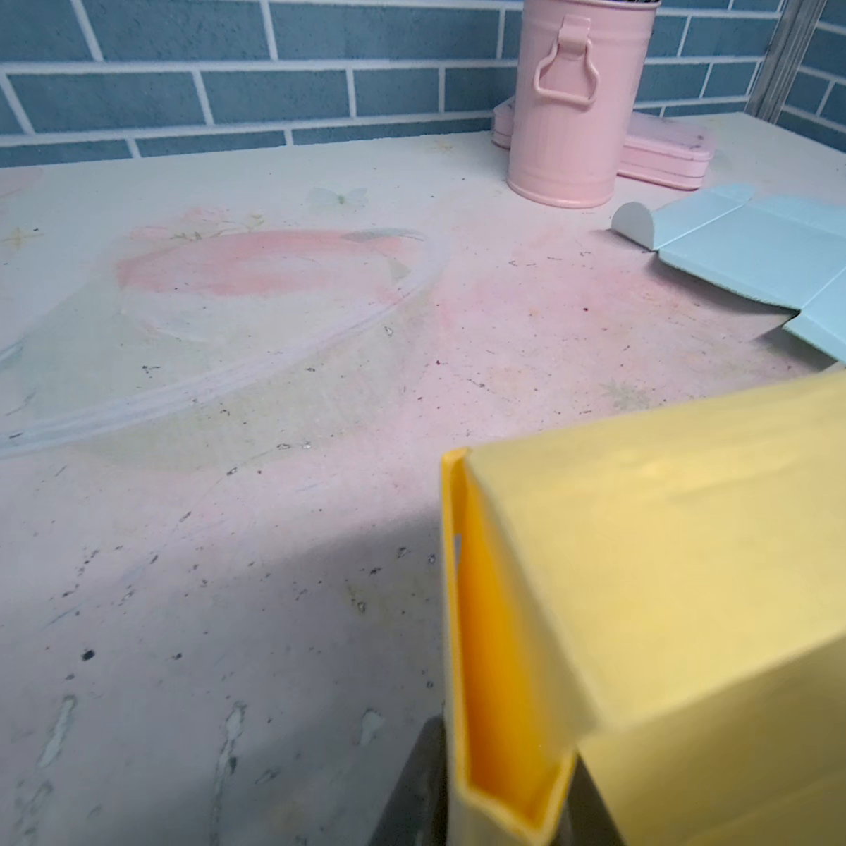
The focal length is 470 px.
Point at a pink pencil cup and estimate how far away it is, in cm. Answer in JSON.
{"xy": [584, 39], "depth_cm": 30.7}
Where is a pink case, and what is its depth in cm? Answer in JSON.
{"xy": [669, 151], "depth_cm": 41.5}
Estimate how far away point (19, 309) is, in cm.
24.6
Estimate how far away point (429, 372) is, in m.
0.238
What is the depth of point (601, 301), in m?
0.295
